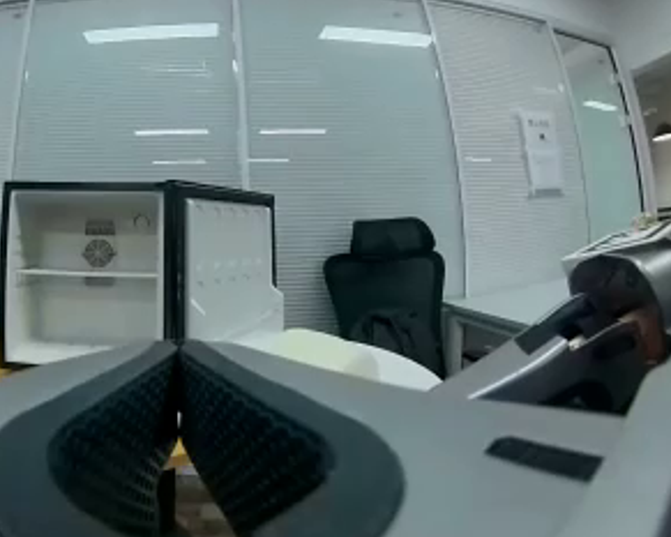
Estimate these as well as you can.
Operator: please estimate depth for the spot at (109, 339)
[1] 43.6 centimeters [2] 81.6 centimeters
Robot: 2
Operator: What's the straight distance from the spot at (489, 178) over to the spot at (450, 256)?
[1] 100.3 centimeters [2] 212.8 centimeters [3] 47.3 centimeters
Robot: 3
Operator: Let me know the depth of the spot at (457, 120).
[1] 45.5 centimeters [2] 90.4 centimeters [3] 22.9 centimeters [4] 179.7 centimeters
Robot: 4
